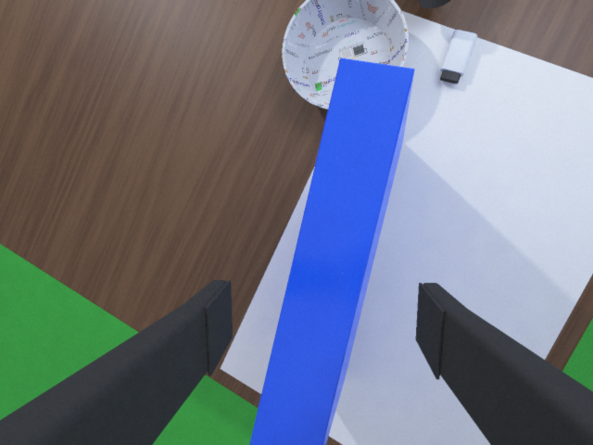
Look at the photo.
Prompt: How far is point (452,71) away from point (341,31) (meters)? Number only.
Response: 0.106

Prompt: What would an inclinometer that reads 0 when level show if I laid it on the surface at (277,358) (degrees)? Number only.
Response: 0

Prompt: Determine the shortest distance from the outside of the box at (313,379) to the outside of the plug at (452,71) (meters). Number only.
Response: 0.060

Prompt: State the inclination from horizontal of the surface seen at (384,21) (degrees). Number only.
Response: 61

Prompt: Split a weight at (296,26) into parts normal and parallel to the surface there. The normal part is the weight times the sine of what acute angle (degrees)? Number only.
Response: 21

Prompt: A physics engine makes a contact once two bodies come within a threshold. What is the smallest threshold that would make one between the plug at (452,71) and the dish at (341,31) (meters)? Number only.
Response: 0.035

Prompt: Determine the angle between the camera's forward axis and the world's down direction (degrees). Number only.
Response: 15

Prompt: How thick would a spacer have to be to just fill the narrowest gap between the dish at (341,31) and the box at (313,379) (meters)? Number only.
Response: 0.015

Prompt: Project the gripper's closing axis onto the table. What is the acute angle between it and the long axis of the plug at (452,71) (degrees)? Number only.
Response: 72

